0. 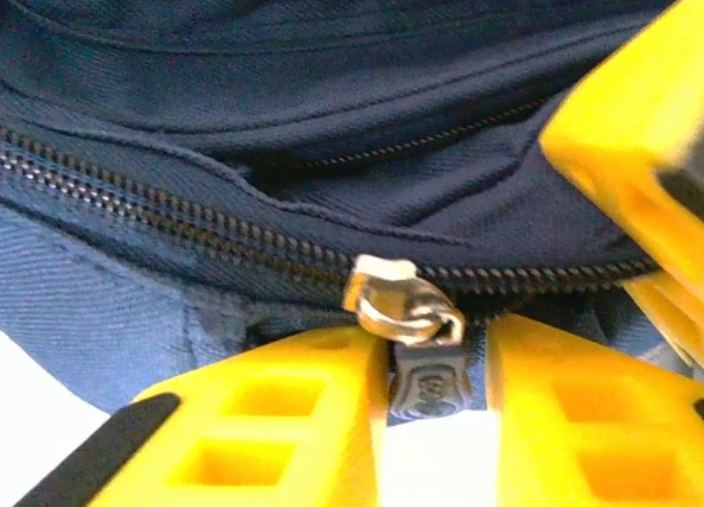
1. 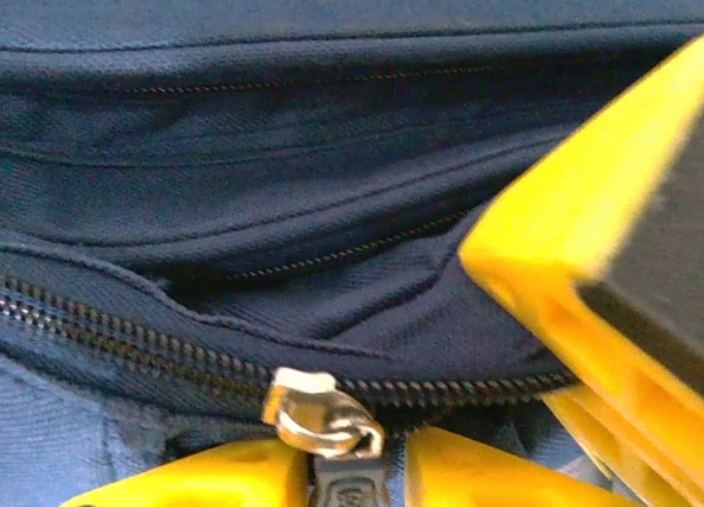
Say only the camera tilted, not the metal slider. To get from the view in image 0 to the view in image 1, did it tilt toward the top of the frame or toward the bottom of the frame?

toward the top of the frame

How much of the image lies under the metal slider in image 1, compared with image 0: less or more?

less

